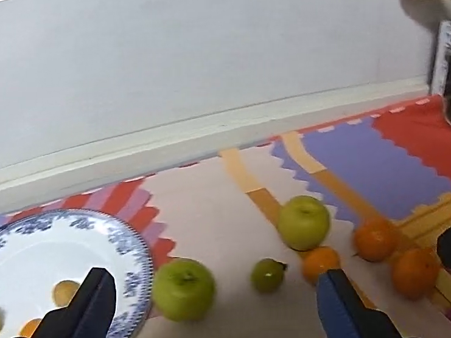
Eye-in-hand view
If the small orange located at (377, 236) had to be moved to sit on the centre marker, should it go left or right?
left
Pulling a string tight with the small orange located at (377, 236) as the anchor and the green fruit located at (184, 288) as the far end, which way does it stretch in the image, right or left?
left
